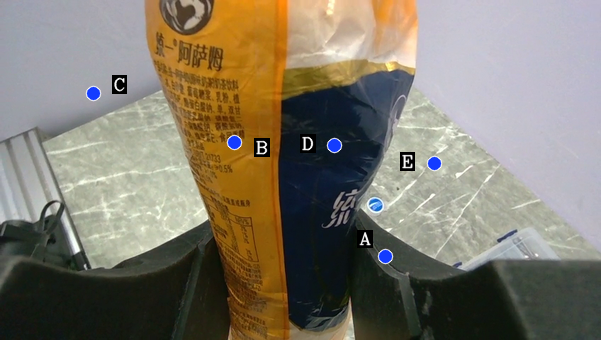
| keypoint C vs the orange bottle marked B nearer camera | the orange bottle marked B |
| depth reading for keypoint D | 2.8 inches |
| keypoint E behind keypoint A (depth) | 20.4 inches |
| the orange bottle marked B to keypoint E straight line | 23.4 inches |
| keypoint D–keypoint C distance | 27.2 inches |
